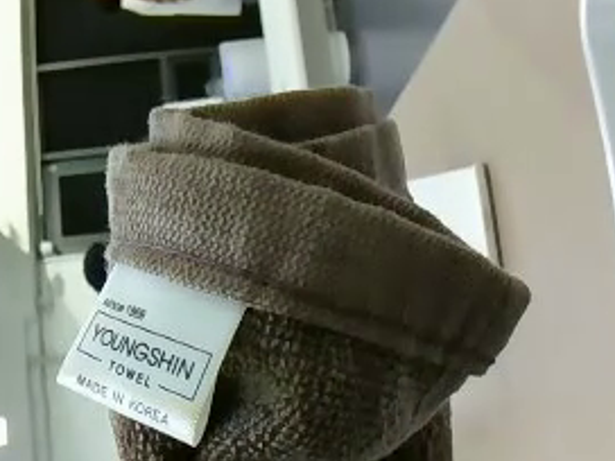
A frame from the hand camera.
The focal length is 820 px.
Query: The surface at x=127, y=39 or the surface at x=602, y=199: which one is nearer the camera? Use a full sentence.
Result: From the camera's viewpoint, the closer of the surface at x=127, y=39 and the surface at x=602, y=199 is the surface at x=602, y=199.
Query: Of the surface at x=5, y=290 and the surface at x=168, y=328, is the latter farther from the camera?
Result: No.
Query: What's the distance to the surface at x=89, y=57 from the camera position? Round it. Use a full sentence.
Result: The surface at x=89, y=57 appears at a camera distance of 5.2 m.
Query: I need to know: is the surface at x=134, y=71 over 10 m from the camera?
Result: No.
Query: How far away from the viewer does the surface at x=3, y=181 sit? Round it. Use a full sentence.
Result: The distance from the camera to the surface at x=3, y=181 is 5.0 m.
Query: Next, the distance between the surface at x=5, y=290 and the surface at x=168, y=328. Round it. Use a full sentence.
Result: The surface at x=168, y=328 lies at a distance from the surface at x=5, y=290 of about 5.2 m.
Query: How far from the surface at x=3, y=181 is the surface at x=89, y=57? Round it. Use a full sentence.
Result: A string stretched from the surface at x=89, y=57 to the surface at x=3, y=181 would measure 1.0 m.
